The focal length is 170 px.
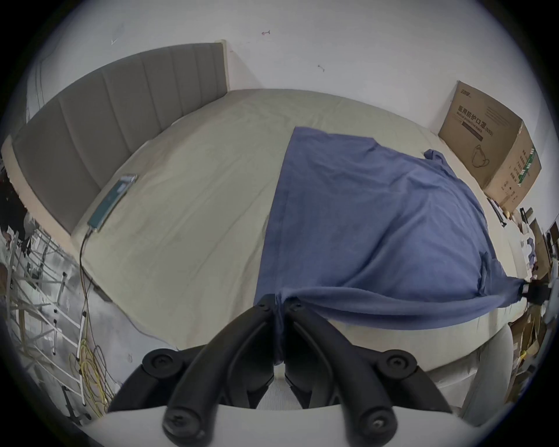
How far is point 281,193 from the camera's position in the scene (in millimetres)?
258

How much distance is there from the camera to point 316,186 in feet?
0.89

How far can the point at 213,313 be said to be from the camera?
15.5 cm

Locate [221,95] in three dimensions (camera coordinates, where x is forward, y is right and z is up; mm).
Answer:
(755, -348, 773)

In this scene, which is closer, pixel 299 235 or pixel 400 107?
pixel 299 235

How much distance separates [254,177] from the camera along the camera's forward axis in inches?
10.96

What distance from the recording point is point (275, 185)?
0.883 feet

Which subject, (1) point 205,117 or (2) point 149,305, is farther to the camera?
(1) point 205,117

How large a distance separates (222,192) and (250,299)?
6.80 inches

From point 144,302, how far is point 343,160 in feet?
1.39

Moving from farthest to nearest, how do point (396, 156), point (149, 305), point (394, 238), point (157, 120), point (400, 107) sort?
point (400, 107) → point (157, 120) → point (396, 156) → point (394, 238) → point (149, 305)

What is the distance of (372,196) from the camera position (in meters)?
0.25

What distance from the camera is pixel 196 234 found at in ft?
0.69

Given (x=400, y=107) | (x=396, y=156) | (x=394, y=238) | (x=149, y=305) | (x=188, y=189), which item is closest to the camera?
(x=149, y=305)

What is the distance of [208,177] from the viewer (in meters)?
0.28

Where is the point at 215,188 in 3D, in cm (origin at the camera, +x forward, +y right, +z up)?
(26.4, -10.9, 6.1)

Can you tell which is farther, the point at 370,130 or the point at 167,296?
the point at 370,130

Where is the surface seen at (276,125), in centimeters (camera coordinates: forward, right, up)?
(41.3, -0.9, 27.8)

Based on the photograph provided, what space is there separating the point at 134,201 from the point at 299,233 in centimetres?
32.8

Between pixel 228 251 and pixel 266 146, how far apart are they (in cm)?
25.3

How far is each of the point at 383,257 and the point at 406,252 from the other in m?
0.05

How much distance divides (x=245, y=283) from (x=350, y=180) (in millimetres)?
248

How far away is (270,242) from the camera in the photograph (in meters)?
0.21
